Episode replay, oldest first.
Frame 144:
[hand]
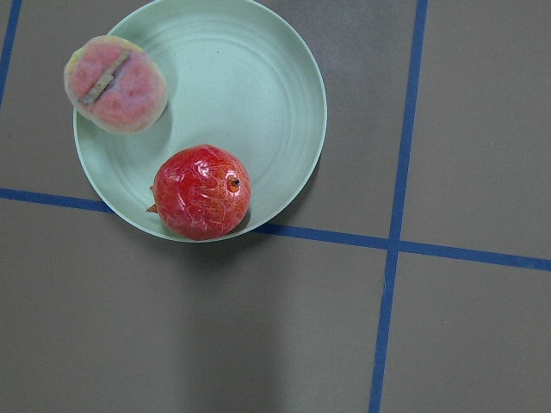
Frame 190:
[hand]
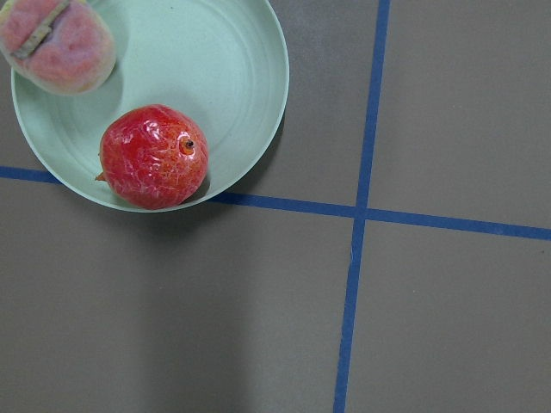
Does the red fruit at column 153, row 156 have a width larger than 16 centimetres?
no
